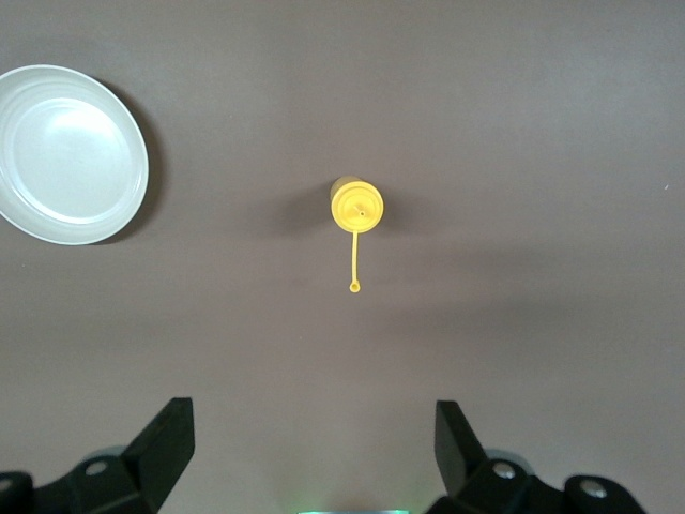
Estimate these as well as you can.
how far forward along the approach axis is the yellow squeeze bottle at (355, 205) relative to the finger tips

0.217 m.

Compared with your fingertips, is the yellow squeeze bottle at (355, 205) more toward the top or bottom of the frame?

Top.

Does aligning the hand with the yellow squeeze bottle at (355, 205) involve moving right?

Yes.

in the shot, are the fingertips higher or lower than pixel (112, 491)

Higher.

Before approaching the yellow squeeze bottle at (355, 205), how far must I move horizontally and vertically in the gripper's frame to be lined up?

0.022 m to the right, then 0.083 m up.

